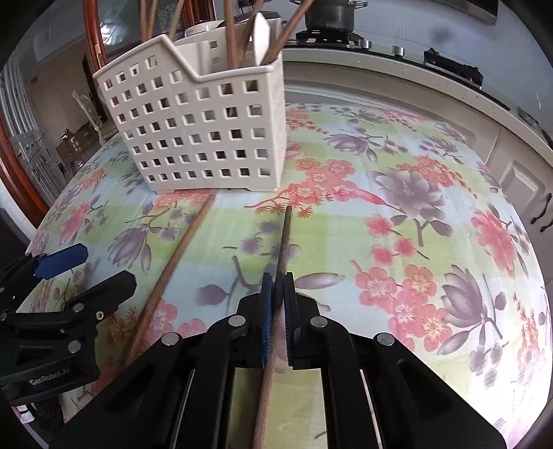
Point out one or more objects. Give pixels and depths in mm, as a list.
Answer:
- desk [432, 220]: 155 mm

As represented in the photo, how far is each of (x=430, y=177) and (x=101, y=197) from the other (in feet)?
1.389

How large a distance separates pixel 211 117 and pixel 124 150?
31.3cm

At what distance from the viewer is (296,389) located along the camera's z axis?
9.2 centimetres

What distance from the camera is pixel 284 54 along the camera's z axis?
45.2 cm

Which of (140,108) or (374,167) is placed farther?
(374,167)

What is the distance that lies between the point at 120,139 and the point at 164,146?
376mm

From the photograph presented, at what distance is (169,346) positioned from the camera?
0.201ft

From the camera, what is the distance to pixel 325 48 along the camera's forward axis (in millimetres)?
467

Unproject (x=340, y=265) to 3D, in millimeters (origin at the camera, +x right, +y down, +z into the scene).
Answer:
(42, 25, 139)

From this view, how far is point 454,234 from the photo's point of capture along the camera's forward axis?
14.3 centimetres

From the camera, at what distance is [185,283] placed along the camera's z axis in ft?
0.453

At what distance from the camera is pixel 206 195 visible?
19.4cm

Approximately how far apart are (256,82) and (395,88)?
0.479 meters

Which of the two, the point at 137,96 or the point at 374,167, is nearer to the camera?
the point at 137,96

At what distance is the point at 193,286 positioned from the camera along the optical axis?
0.136 meters

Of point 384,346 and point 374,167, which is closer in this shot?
point 384,346

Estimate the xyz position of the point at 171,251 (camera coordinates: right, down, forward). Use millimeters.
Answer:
(-85, 19, 156)
